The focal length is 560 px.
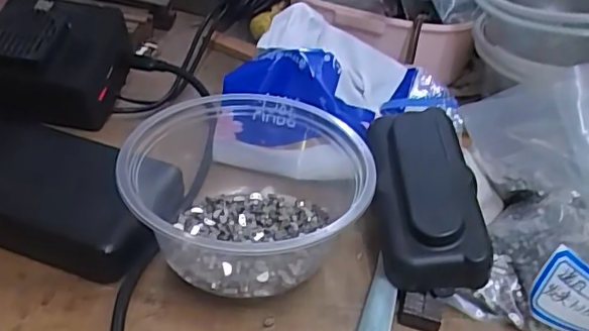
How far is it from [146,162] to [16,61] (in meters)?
0.097

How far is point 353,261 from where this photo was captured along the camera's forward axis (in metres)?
0.287

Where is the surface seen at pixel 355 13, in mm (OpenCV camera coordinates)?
(42, -104, 387)

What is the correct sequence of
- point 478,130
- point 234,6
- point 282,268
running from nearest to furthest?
point 282,268 → point 478,130 → point 234,6

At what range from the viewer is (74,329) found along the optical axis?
247 mm

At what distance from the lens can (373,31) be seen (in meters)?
0.386

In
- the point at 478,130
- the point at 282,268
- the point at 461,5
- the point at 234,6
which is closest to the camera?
the point at 282,268

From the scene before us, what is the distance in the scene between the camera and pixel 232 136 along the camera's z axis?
0.329 meters

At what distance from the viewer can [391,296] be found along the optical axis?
10.26 inches

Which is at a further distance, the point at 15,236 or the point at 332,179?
the point at 332,179

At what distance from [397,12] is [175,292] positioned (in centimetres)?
23.4

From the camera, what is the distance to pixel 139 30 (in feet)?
1.452

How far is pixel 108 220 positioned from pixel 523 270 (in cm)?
19.5

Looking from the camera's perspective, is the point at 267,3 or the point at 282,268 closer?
the point at 282,268

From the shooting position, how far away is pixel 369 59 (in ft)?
1.175

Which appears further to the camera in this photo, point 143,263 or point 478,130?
point 478,130

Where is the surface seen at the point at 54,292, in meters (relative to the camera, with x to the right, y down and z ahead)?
(-0.111, 0.059, 0.261)

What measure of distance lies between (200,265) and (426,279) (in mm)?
105

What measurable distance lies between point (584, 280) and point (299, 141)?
0.164 meters

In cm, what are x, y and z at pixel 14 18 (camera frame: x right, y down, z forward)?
(-15.8, -8.3, 31.9)

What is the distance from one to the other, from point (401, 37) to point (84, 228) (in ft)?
0.786

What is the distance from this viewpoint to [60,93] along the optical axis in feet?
1.105

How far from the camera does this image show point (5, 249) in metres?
0.278
